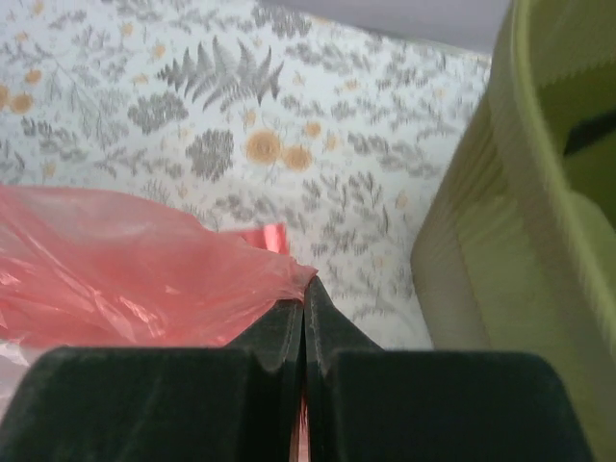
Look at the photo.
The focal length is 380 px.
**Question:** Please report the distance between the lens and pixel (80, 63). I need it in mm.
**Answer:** Its depth is about 473mm.

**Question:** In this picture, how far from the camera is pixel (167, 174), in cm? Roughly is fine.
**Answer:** Estimated at 42cm.

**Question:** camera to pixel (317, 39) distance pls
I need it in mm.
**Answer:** That's 447mm.

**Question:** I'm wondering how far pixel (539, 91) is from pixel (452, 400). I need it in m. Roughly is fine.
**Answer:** That's roughly 0.22m.

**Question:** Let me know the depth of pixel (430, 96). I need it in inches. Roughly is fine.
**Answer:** The depth is 16in.

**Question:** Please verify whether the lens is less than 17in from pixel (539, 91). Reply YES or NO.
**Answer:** YES

